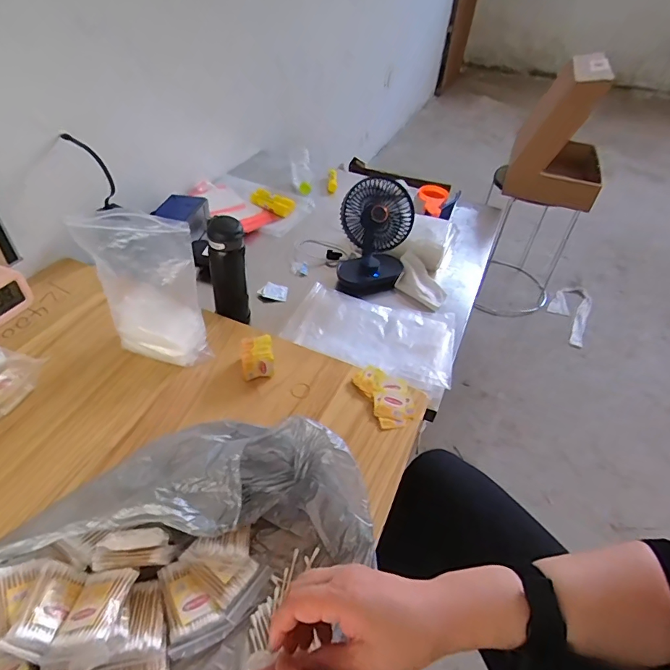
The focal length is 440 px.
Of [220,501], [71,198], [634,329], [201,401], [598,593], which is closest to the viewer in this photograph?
[598,593]

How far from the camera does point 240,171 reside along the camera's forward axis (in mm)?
1420

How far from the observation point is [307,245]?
3.663ft

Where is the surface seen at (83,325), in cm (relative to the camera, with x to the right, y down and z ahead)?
(-44.2, -1.7, 75.6)

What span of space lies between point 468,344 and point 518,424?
34.2 centimetres

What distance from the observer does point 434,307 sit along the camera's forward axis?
970mm

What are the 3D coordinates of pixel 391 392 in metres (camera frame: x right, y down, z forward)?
(0.088, 0.090, 0.696)

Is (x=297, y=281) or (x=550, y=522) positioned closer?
(x=297, y=281)

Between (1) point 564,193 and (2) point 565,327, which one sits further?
(2) point 565,327

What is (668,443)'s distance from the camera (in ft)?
4.58

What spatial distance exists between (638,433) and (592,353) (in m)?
0.29

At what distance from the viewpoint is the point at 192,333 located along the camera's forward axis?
2.296ft

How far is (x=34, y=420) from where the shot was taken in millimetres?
630

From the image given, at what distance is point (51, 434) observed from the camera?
2.017 ft

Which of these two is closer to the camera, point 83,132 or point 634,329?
point 83,132

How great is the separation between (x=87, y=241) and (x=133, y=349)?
18.5cm

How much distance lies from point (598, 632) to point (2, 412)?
73.5 centimetres

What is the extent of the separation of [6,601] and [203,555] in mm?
187

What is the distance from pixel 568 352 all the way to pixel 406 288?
915 millimetres

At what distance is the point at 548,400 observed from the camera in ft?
4.74

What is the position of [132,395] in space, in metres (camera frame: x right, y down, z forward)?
(-0.307, 0.091, 0.654)

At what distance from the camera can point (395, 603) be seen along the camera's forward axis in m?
0.33

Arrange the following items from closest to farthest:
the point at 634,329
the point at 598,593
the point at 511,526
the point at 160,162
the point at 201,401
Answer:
the point at 598,593, the point at 511,526, the point at 201,401, the point at 160,162, the point at 634,329
